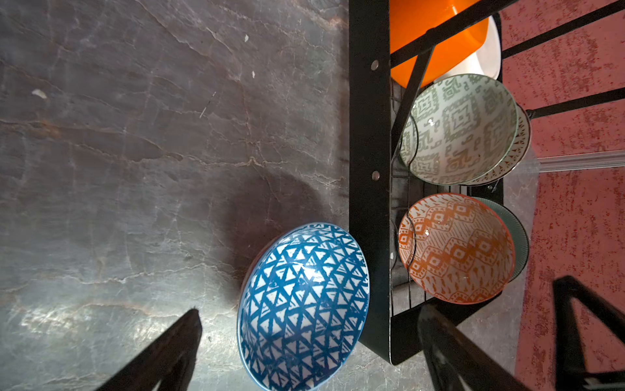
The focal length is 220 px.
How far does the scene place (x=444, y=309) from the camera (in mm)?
292

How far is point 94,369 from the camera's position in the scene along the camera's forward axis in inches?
5.57

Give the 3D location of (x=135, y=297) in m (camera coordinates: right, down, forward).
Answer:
(-0.122, 0.067, 0.153)

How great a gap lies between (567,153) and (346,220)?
2.853ft

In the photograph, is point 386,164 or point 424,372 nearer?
point 386,164

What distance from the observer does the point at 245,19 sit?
0.642ft

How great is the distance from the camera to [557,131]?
618 mm

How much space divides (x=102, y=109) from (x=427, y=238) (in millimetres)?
336

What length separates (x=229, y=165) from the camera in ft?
0.617

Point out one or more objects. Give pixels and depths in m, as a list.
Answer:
- rack (368, 135): 0.208 m

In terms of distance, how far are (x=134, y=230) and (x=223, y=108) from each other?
4.31 inches

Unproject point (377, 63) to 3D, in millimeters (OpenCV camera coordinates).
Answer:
(62, -112, 201)

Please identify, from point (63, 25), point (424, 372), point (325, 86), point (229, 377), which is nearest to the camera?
point (63, 25)

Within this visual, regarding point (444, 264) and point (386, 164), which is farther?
point (444, 264)

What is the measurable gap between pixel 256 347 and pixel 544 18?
693 millimetres

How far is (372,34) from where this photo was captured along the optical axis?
206 mm

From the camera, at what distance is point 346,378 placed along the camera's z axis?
257mm

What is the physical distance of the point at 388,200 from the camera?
191 millimetres
